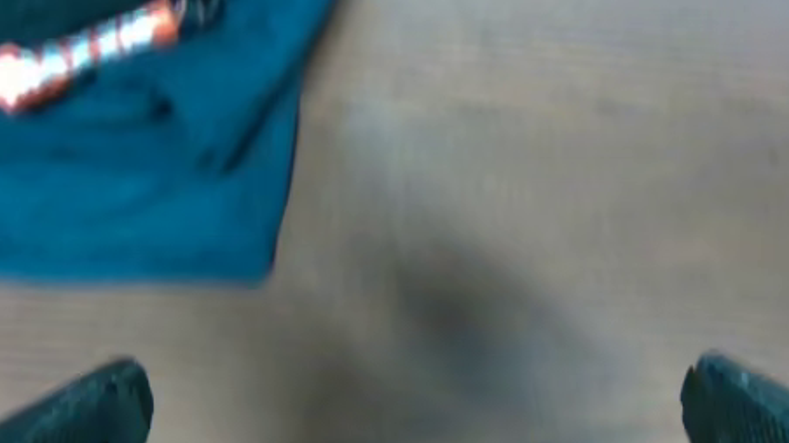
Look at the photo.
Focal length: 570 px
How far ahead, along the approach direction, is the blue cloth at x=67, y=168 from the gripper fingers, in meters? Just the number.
0.169

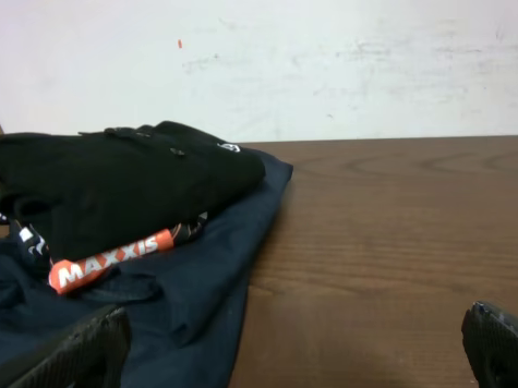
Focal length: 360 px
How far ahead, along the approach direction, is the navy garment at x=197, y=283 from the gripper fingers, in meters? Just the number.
0.122

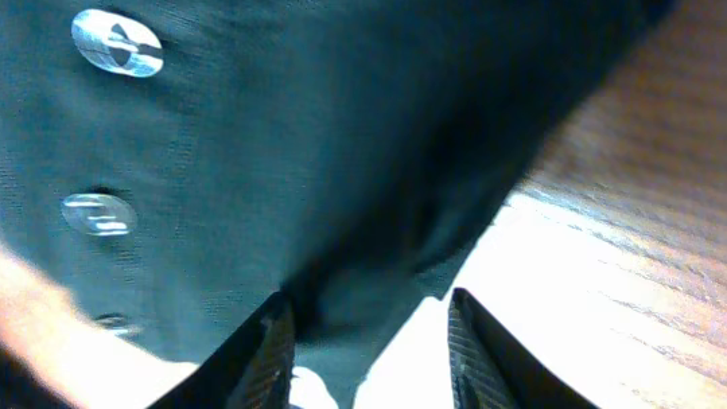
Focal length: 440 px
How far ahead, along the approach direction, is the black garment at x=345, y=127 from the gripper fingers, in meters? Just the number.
0.044

